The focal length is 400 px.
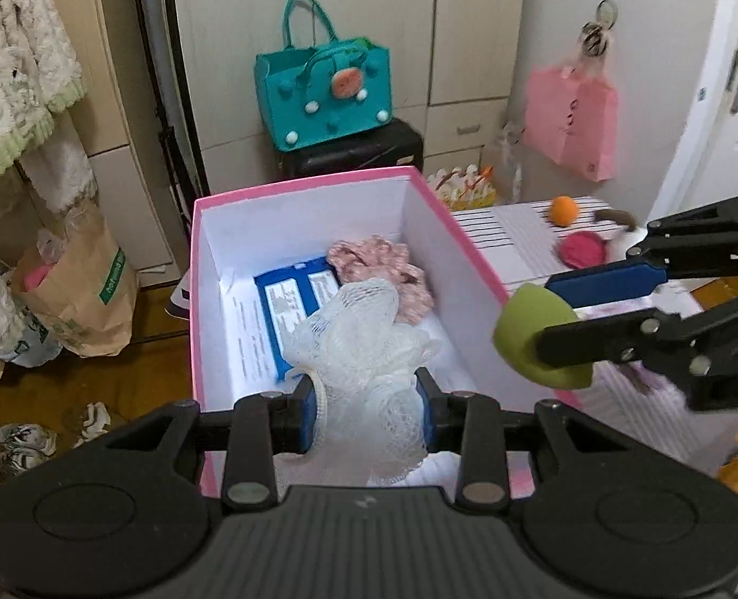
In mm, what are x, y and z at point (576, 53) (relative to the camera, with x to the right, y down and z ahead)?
(587, -681, 858)

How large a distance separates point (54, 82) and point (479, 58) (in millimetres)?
1181

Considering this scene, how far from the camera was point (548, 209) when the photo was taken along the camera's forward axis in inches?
20.28

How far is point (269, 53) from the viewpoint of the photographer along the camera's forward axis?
0.779m

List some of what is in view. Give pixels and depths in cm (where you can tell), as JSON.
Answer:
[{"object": "orange ball", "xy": [564, 211], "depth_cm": 47.6}, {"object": "teal felt bag", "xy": [325, 92], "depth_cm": 78.3}, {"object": "open pink box", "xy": [306, 191], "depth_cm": 34.9}, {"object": "black suitcase", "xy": [354, 154], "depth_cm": 88.1}, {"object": "white mesh bath pouf", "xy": [365, 360]}, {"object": "blue packet", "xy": [295, 296], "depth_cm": 37.4}]

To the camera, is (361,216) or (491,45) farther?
(491,45)

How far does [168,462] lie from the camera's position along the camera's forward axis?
2.56 inches

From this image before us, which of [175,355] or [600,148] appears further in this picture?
[175,355]

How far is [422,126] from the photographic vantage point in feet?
3.853

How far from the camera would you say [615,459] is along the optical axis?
64 mm

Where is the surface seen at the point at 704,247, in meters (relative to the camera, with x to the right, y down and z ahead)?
(0.152, -0.021, 0.133)

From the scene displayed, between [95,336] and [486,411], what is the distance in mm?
1038

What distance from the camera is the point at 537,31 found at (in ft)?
3.234

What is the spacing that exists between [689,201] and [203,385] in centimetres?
120.8

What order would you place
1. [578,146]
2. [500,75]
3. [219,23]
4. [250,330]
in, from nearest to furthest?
[250,330], [219,23], [578,146], [500,75]

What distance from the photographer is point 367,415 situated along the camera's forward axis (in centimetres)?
13.0

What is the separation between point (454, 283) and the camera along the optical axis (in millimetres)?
329

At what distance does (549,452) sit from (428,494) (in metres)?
0.036
